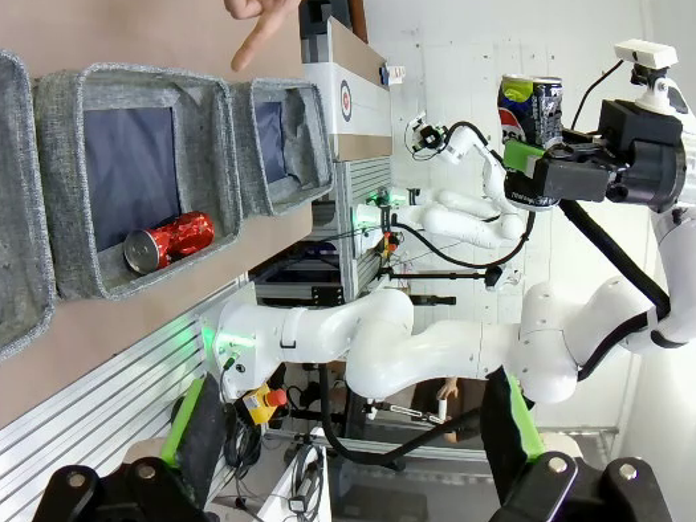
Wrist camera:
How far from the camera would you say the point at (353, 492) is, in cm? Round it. Its depth is about 353 cm.
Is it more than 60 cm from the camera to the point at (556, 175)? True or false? False.
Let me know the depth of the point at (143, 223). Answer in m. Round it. The point at (143, 223) sits about 0.55 m away.
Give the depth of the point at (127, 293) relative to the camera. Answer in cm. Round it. Close to 43 cm.
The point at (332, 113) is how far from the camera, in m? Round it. Maybe 1.80 m.
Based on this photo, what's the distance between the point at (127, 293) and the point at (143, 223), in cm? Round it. It comes to 15 cm.
